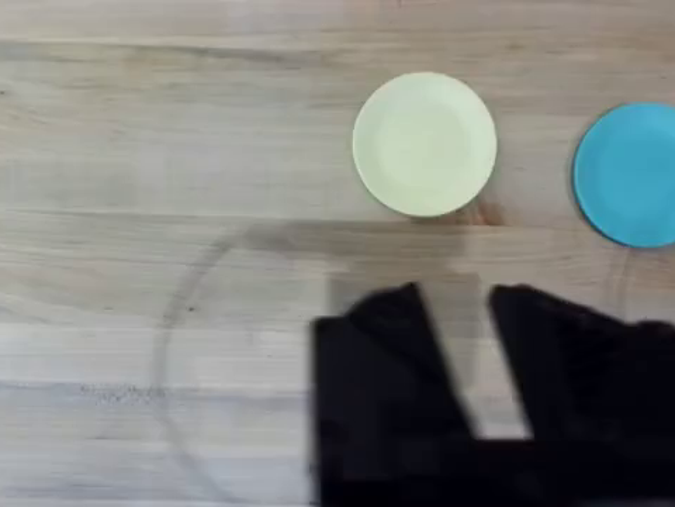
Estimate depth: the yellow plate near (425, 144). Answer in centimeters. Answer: Roughly 41.6 cm.
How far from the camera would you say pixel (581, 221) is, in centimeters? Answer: Roughly 41.4 cm.
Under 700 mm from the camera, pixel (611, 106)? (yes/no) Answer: Yes.
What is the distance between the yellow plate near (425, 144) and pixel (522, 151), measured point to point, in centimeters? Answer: Roughly 7.9 cm.
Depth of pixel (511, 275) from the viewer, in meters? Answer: Roughly 0.413 m.
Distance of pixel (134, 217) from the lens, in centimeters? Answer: Roughly 41.6 cm.
